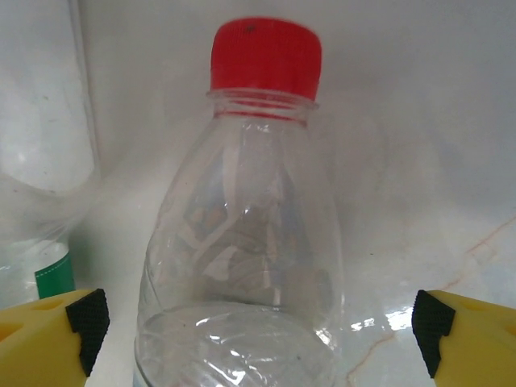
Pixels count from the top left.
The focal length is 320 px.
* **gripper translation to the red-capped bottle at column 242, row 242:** 0.7 centimetres left, 0.1 centimetres up and 3.1 centimetres forward.
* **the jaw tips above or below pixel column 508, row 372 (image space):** Above.
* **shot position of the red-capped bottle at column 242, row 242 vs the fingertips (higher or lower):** Higher.
